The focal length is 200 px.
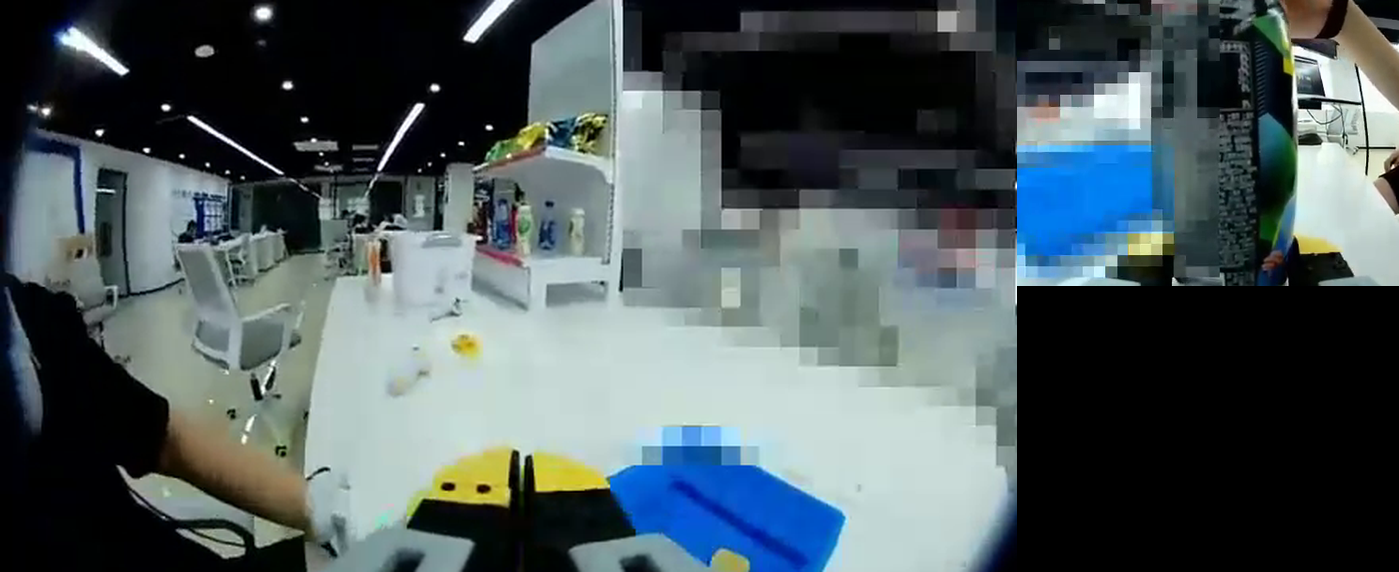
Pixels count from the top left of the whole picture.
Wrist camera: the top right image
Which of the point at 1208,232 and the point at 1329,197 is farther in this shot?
the point at 1329,197

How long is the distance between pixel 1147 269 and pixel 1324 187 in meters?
0.257

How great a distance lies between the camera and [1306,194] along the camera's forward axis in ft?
0.760

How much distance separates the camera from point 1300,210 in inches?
7.61

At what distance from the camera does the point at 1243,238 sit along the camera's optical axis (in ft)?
0.198

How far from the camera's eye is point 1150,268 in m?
0.073

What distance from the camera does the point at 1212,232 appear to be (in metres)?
0.062

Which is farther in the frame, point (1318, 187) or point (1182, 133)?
point (1318, 187)

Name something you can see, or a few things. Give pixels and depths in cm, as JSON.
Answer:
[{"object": "white table", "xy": [1345, 205], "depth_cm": 18.0}, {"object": "tall chip can", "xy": [1237, 149], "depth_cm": 5.7}]

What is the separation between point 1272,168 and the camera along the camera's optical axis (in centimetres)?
6.0

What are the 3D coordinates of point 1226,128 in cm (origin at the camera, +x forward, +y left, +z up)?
(5.7, -0.5, 0.4)

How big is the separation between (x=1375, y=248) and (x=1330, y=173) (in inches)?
8.50

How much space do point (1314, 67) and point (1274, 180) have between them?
3.765 feet

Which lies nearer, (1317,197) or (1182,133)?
(1182,133)

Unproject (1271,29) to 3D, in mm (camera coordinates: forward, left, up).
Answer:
(55, -20, 37)

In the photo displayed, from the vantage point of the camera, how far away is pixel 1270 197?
0.202 feet

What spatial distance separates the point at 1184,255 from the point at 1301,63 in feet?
3.625

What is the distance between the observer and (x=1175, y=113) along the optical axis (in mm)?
61
